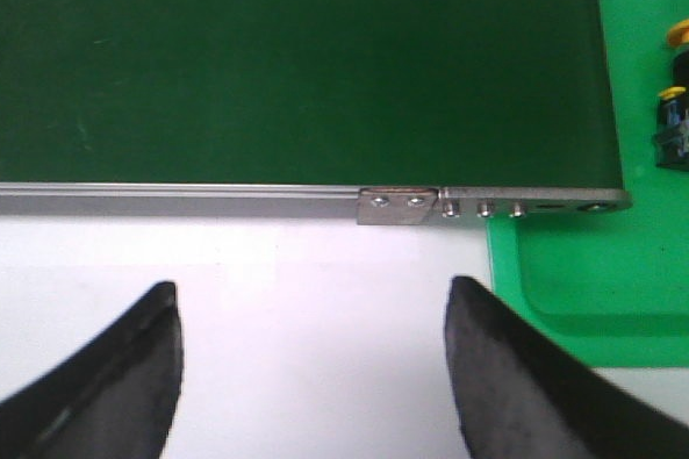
The green tray seen at (x=550, y=273) is the target; the vertical direction the button seen at (x=674, y=126) needs to travel in the image is down.
Taking the green tray seen at (x=550, y=273) as reference, the button seen at (x=674, y=126) appears on the right side in the photo.
